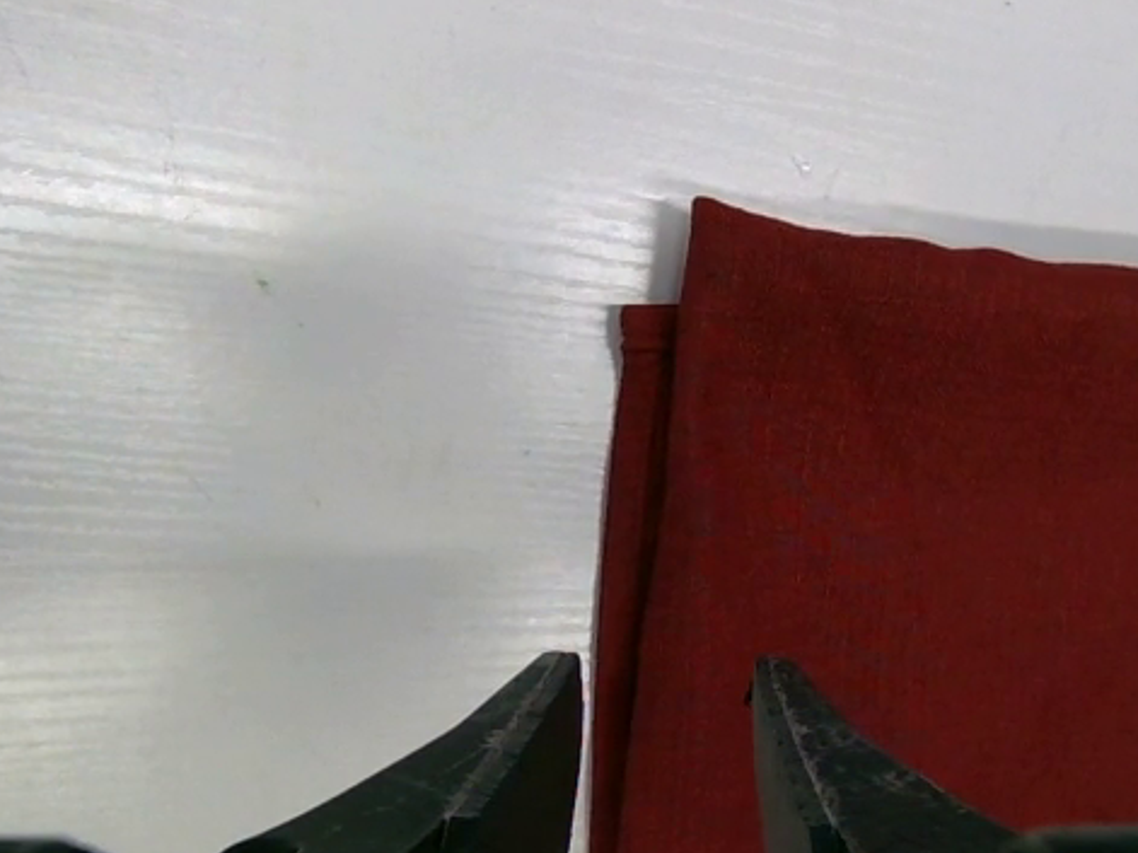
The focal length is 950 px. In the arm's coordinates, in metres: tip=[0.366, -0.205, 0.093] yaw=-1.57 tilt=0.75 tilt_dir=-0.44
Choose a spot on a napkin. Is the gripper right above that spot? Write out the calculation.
Napkin: at (1011, 530)
Going straight down, the gripper lands at: (549, 567)
Error right in the image: about 0.131 m
Error up in the image: about 0.000 m
Image right, in the arm's axes = (cos(yaw), sin(yaw)) = (cos(-1.57), sin(-1.57)) = (0.001, -1.000)
Image up, in the arm's axes = (-sin(yaw), cos(yaw)) = (1.000, 0.001)
Move = error right * image right + error up * image up = 0.131 * (0.001, -1.000) + 0.000 * (1.000, 0.001) = (0.000, -0.131) m
Goal = tip + move = (0.366, -0.205) + (0.000, -0.131) = (0.366, -0.336) m
Distance to move = sqrt(0.000^2 + (-0.131)^2) = 0.131 m
Lined up (within 0.02 m)? 0.131 >= 0.02, so no
